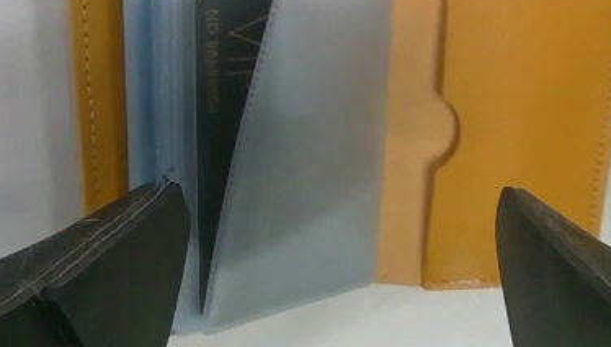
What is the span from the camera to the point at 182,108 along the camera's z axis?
6.56 inches

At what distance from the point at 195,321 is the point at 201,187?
0.120 ft

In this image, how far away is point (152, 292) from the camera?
0.429 feet

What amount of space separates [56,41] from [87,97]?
0.047 ft

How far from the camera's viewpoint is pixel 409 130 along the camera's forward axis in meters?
0.199

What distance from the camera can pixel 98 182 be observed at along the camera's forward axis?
6.89 inches

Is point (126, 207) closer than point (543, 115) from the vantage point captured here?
Yes

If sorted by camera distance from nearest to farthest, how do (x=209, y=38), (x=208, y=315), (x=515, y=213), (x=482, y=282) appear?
1. (x=515, y=213)
2. (x=209, y=38)
3. (x=208, y=315)
4. (x=482, y=282)

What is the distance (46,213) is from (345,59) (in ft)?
0.272

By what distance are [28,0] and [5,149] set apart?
35mm

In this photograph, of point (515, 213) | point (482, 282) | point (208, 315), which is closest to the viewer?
point (515, 213)

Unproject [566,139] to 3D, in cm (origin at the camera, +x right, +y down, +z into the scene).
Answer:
(7.8, -1.0, 20.7)

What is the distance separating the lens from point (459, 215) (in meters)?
0.213

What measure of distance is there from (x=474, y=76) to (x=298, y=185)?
0.195ft

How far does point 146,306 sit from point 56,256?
2.6 cm

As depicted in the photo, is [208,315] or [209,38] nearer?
[209,38]

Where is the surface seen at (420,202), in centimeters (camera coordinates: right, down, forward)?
(3.4, 0.8, 20.9)

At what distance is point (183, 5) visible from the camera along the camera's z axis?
0.158 meters

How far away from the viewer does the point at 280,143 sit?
7.07 inches

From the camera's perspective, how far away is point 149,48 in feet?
0.537

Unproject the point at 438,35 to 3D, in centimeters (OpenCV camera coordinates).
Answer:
(3.7, -3.8, 19.2)

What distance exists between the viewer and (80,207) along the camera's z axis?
0.182 metres

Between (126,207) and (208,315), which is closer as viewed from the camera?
(126,207)
